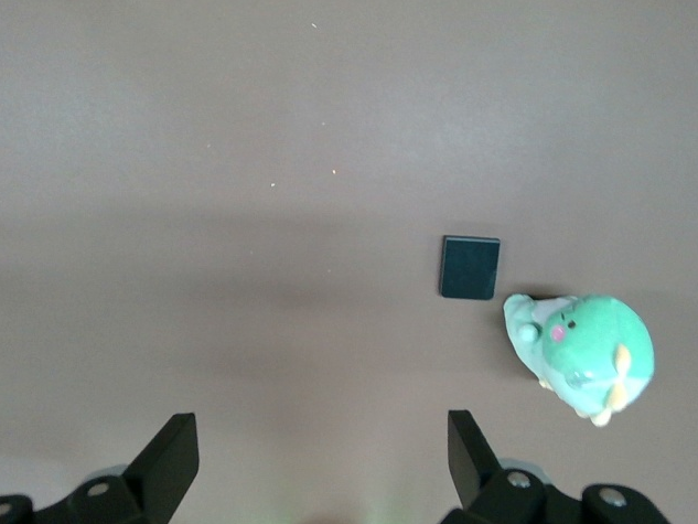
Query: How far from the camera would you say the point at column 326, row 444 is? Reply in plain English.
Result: The point at column 326, row 444 lies at roughly 64.3 cm from the camera.
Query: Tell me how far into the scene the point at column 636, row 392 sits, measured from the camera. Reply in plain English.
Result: The point at column 636, row 392 appears at a camera distance of 41.3 cm.
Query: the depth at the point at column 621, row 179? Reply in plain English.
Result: Relative to the camera, the point at column 621, row 179 sits at a depth of 53.2 cm.
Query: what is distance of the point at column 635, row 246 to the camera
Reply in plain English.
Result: The depth of the point at column 635, row 246 is 54.8 cm.
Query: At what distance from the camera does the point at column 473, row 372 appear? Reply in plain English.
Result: The depth at the point at column 473, row 372 is 60.2 cm.
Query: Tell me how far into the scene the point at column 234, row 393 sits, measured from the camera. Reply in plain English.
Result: The distance between the camera and the point at column 234, row 393 comes out to 63.5 cm.
